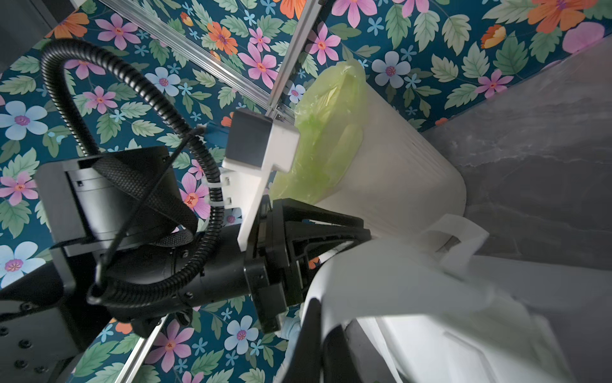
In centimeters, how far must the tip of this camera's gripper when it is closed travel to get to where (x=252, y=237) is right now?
8.3

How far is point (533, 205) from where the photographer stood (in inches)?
11.83

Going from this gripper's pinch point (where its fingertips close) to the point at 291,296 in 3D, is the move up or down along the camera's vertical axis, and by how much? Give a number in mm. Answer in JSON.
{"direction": "down", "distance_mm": 23}

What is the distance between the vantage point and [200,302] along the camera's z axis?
0.160m

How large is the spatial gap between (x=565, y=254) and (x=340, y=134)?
0.298 metres

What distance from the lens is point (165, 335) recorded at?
0.533 m

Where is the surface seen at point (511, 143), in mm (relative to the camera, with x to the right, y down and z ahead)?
(336, -69, 367)

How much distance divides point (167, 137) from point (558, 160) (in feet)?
2.719

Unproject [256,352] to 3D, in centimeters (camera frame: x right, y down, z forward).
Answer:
(-17.0, 44.2, 61.3)

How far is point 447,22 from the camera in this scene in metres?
0.391

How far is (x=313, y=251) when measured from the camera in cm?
18.1

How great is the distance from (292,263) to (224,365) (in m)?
0.622

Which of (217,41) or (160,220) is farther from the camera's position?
(217,41)

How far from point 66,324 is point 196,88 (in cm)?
68.6

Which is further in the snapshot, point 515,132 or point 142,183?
point 515,132

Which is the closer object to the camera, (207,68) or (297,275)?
(297,275)

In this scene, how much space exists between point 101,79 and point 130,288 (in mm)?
704

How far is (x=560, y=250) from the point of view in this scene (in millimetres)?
257

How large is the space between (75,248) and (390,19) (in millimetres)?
537

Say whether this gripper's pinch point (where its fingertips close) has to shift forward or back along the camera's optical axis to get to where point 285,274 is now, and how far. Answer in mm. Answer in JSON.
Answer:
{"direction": "forward", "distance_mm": 55}

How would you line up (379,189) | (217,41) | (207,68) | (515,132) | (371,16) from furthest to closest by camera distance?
(207,68), (217,41), (371,16), (515,132), (379,189)

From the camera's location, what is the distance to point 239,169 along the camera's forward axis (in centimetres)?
14.0

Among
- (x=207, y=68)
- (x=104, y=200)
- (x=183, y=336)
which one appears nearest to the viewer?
(x=104, y=200)

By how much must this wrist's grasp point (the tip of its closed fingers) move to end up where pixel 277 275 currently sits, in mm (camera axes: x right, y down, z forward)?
(-27, 7, 53)

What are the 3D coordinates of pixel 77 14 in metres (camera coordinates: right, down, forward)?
(-0.639, -0.426, 0.571)

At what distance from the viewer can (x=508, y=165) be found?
0.356m

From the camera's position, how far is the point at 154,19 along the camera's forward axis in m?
0.617
